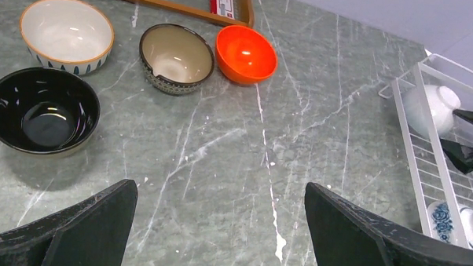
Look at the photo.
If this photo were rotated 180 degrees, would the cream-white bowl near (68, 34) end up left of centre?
no

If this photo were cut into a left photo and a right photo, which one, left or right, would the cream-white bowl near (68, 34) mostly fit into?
left

